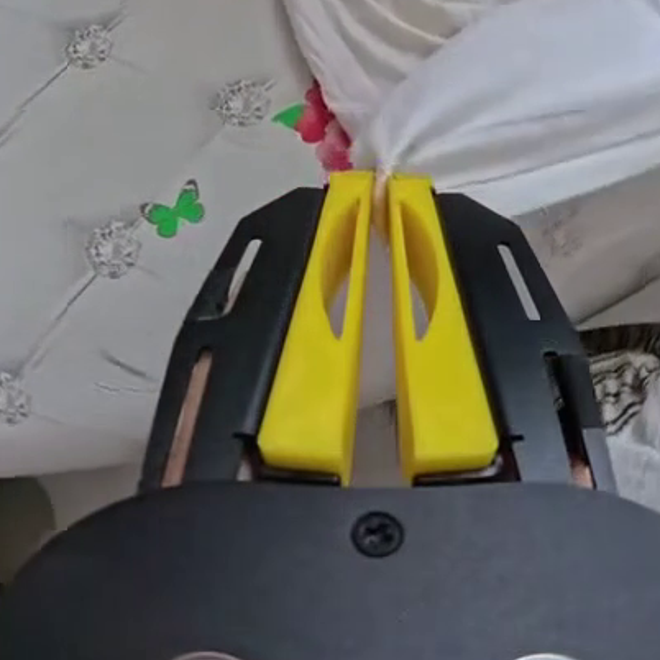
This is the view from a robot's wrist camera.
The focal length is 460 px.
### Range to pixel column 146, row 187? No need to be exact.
around 27 centimeters

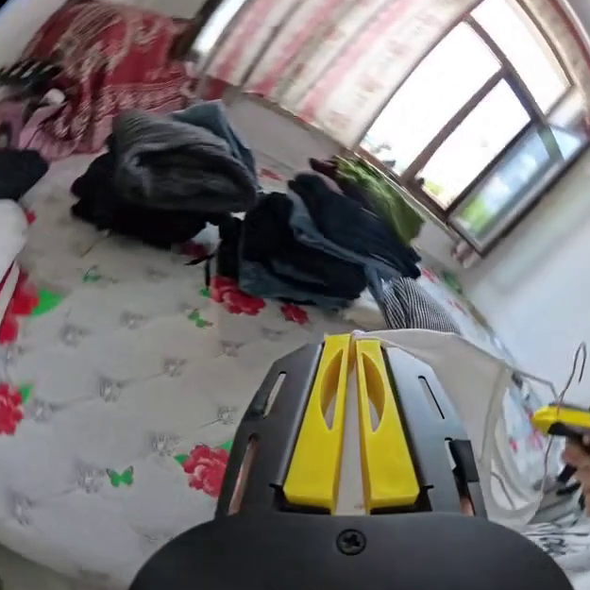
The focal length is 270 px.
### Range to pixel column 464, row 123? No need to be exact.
around 172 centimeters

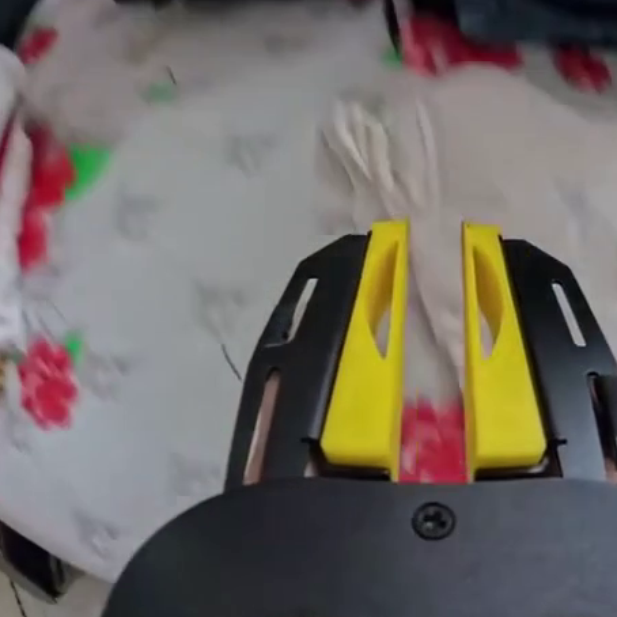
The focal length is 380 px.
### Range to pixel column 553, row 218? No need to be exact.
around 28 centimeters

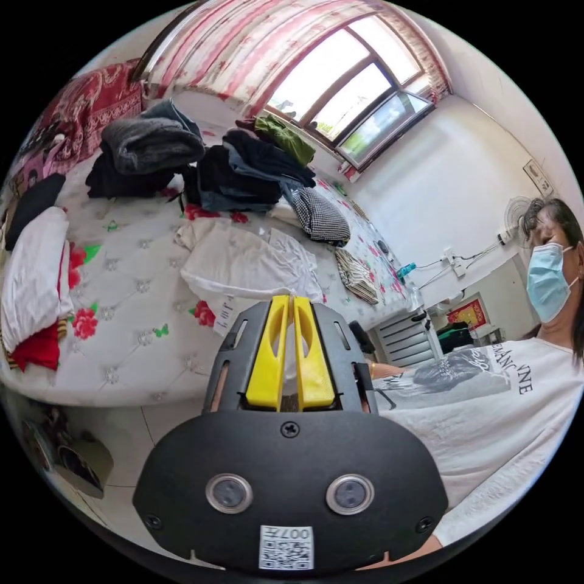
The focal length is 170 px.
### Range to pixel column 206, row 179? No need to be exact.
around 51 centimeters

